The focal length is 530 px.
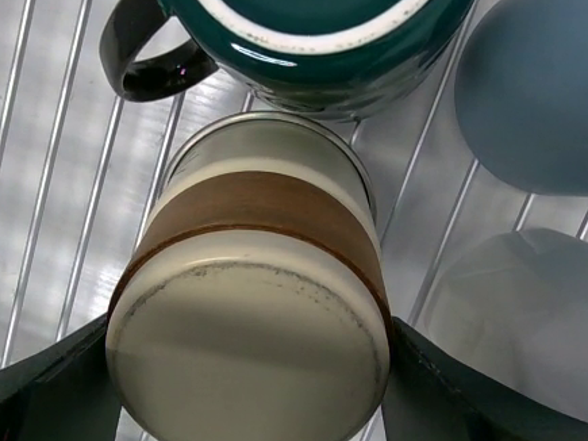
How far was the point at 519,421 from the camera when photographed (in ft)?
0.249

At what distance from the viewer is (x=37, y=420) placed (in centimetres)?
8.6

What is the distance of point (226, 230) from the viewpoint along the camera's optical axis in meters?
0.109

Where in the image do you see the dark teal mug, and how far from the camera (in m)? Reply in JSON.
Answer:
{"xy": [319, 3], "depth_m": 0.120}

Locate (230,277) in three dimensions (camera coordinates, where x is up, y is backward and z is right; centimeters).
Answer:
(-1.1, -10.4, -1.3)

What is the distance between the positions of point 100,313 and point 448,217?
7.17 inches

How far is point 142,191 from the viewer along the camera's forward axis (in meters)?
0.263

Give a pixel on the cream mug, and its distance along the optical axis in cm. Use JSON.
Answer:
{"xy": [250, 341], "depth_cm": 10.9}

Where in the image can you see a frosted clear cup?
(575, 328)

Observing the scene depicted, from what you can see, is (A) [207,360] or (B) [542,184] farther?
(B) [542,184]

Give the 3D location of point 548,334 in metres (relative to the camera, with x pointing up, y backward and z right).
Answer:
(-0.027, -0.126, 0.060)

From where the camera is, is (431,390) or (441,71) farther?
(441,71)

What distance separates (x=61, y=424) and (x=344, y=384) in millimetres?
58

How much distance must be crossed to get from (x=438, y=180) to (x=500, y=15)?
96 mm

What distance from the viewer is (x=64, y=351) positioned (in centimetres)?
10.6

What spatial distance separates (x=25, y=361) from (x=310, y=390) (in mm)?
59

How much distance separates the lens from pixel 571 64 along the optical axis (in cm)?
11.9

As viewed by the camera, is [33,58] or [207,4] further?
[33,58]

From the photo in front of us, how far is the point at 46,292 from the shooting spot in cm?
27.4

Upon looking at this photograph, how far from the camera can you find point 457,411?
83mm
